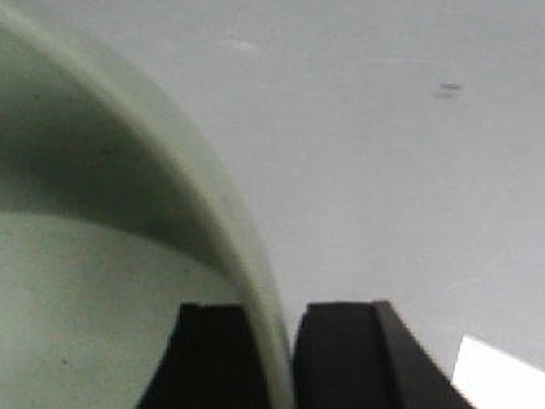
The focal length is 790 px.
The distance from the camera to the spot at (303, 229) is 8.7 in.
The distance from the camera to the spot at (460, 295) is 8.5 in.
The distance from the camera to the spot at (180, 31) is 8.5 in.
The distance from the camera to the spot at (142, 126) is 8.2 in.
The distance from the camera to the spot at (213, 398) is 3.7 in.
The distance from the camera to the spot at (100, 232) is 6.3 in.
